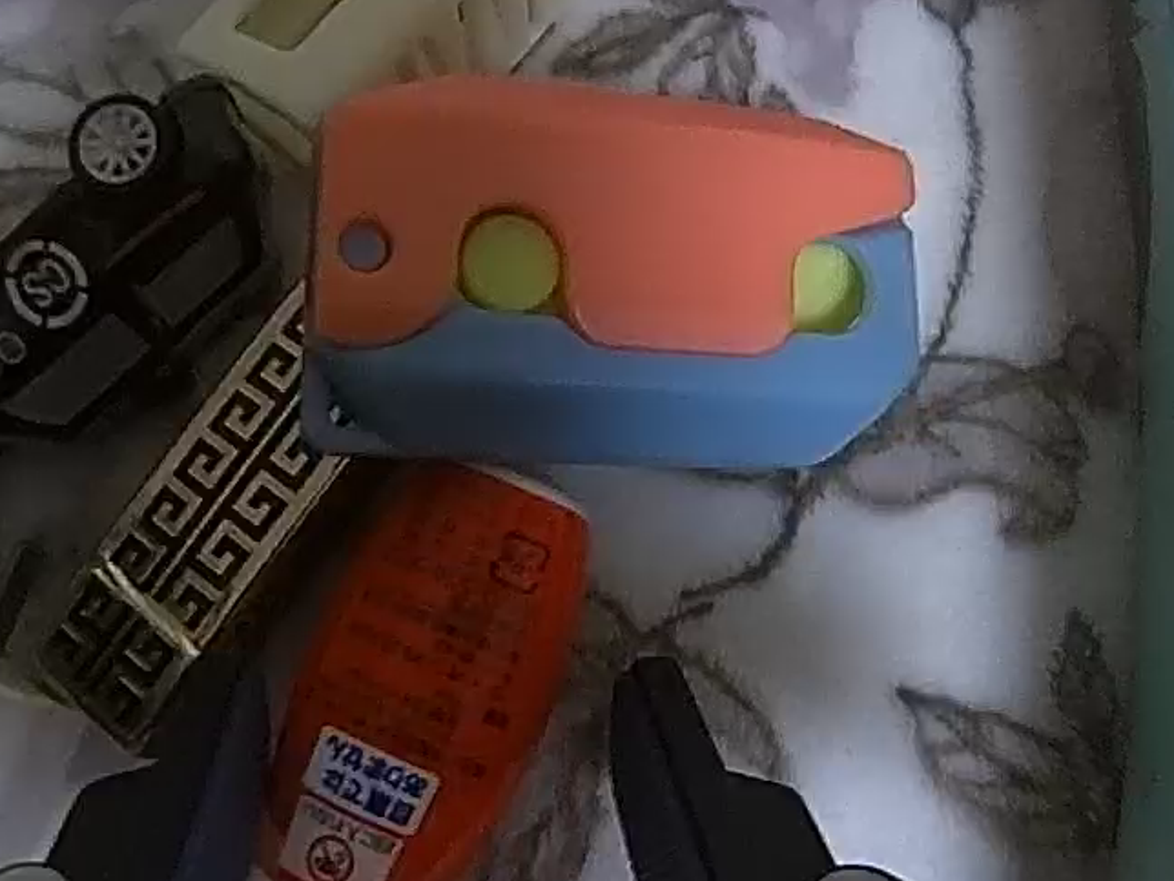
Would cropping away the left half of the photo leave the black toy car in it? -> No.
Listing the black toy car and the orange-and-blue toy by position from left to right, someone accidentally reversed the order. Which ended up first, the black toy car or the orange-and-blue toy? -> The orange-and-blue toy.
